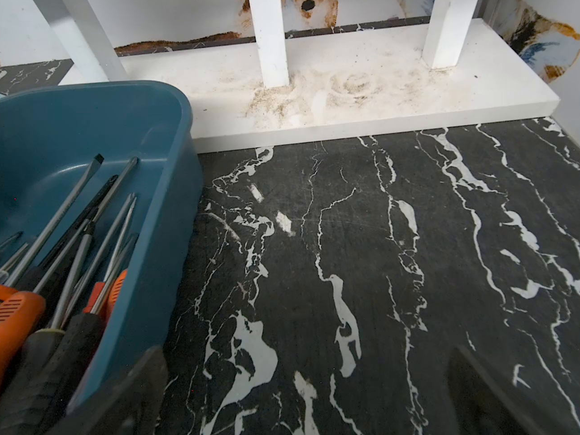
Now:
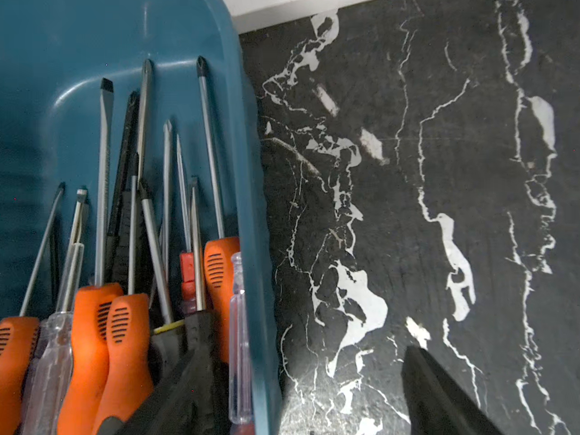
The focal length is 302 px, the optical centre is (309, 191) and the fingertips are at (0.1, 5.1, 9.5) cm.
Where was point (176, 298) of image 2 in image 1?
[73, 315]
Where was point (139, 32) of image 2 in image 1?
[138, 139]
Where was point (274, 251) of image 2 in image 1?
[182, 299]
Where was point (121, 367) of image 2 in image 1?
out of view
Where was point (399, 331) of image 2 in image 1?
[286, 387]
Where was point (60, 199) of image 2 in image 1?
[11, 241]
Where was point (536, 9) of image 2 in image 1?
[396, 155]
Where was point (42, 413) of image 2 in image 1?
out of view
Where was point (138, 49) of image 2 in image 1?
[133, 148]
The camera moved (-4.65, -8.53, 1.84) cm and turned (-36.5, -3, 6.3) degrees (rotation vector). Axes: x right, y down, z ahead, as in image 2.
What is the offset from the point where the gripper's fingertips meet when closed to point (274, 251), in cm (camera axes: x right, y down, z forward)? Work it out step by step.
In image 1: (182, 299)
Lens distortion: small
Without the rotation = (182, 299) rotated by (36.5, 3, -6.3) degrees = (205, 112)
Disparity in y = 112 - 251 = -139 px
Pixels from centre = 112 - 191 = -79 px
Depth = (focal length · move down - pixels from centre · move ahead) / disparity = (302 · (-8.53) - (-79) · 1.84) / (-139) = (-2576.06 - (-145.36)) / (-139) = -2430.7 / (-139) = 17.5 cm
Right of the camera ≈ -2.0 cm
Down from the camera ≈ 3.2 cm
Offset = (right, down, depth) - fingertips = (-2.0, 3.2, 17.5) - (0.1, 5.1, 9.5) = (-2.1, -1.9, 8.0) cm
Would the fingertips close on that exact spot? no
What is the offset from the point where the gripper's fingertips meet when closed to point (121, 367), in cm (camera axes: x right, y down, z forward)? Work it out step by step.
In image 1: out of view, so can't triangulate
Depth by eye ≈ 13.3 cm
Right of the camera ≈ -8.3 cm
Down from the camera ≈ 7.3 cm
Offset = (right, down, depth) - fingertips = (-8.3, 7.3, 13.3) - (0.1, 5.1, 9.5) = (-8.4, 2.2, 3.8) cm
Would the fingertips close on that exact spot? no
